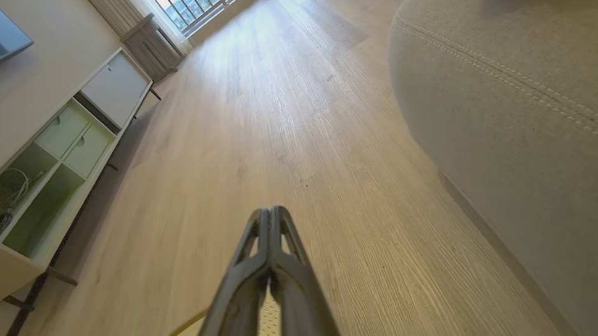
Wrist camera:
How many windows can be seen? One
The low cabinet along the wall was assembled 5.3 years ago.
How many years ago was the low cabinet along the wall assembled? It was assembled 5.3 years ago.
What is the distance between the camera and the surface at (461, 252)? In feet, please. Just the number. 1.8
Measure how far the surface at (248, 56) and the low white cabinet at (47, 162) are from each other. In feet, please. Just the number. 4.4
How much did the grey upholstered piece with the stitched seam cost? Can't tell from the photo.
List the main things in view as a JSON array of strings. ["wooden floor", "low white cabinet", "grey upholstered furniture", "wall-mounted screen", "curtain", "window", "gripper"]
What depth does the camera see the low white cabinet at (47, 162) at? In feet, please. Just the number. 4.3
